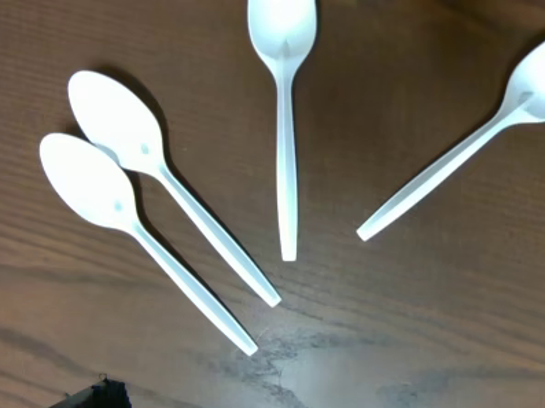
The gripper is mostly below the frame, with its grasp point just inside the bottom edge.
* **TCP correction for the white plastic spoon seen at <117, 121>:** 12.1 centimeters left, then 2.7 centimeters up
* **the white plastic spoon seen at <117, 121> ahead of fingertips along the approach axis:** 18.4 centimeters
